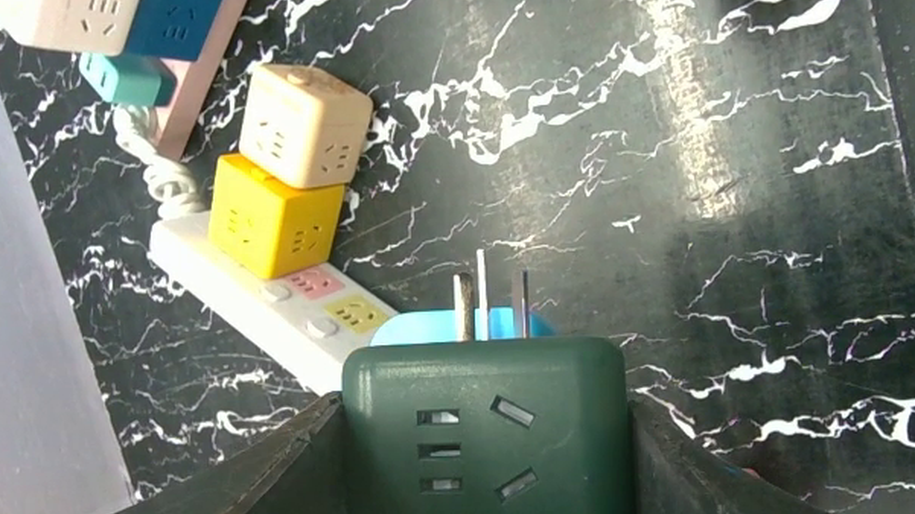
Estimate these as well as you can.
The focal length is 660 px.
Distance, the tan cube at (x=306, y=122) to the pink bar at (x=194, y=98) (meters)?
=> 0.165
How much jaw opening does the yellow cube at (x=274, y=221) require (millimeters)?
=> 76
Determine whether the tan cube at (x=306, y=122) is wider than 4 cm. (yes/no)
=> yes
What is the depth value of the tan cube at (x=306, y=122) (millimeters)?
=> 381
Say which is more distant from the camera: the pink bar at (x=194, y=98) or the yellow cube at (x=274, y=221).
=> pink bar
